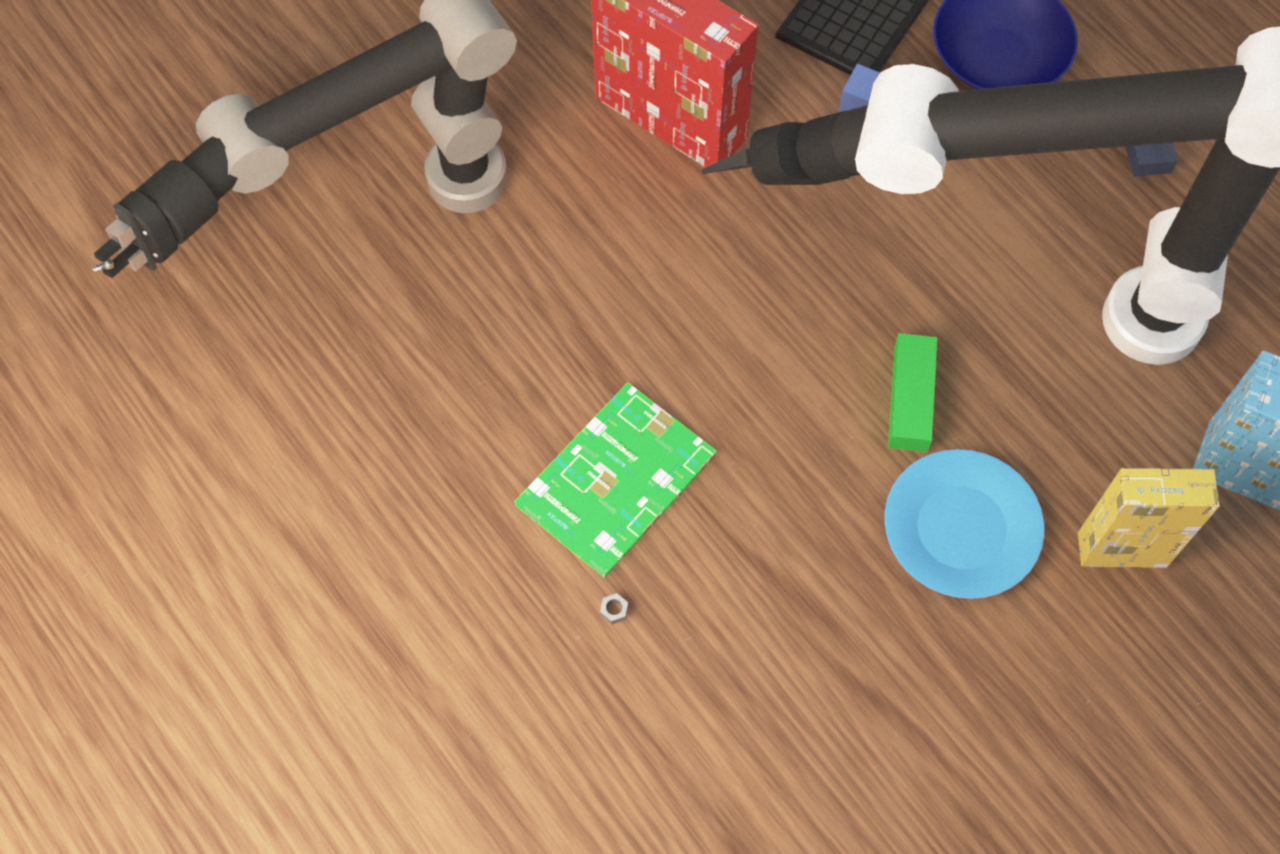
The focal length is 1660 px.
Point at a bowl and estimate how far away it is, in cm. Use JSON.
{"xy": [1005, 41], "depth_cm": 197.7}
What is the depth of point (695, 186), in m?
1.900
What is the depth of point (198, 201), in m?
1.684
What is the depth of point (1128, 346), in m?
1.791
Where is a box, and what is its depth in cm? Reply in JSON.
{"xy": [677, 71], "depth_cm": 178.7}
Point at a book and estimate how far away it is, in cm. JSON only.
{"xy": [615, 479], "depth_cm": 174.0}
